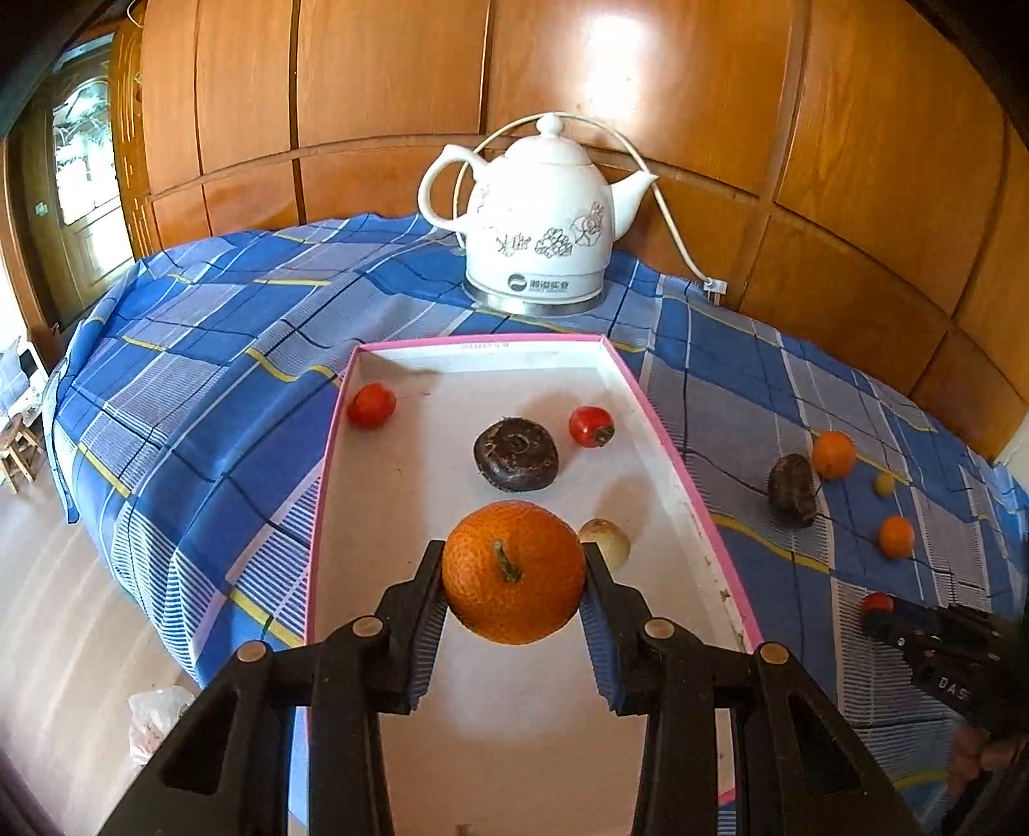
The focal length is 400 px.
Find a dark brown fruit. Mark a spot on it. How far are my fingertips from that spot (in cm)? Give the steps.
Where the fingertips would meet: pixel (510, 550), depth ~ 13.1 cm
Dark brown fruit: pixel (516, 445), depth ~ 21.1 cm
Ahead = object depth - fingertip depth = 21.1 - 13.1 = 8.0 cm
Right of the fingertips ~ 0.3 cm
Down from the fingertips ~ -3.6 cm
Total distance = sqrt(ahead**2 + right**2 + down**2) = sqrt(8.0**2 + 0.3**2 + (-3.6)**2) = 8.8 cm
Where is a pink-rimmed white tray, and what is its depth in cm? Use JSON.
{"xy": [669, 444], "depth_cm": 21.7}
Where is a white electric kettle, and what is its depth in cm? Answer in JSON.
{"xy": [541, 226], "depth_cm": 30.2}
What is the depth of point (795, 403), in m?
0.318
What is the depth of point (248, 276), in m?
0.434
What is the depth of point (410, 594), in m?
0.089
